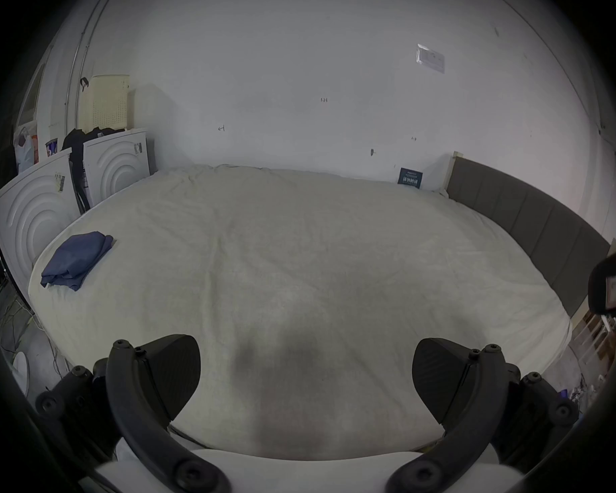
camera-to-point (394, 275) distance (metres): 0.358
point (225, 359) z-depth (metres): 0.196
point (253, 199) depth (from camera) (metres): 0.601
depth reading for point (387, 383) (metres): 0.189
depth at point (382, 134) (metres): 1.000
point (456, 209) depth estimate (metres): 0.790
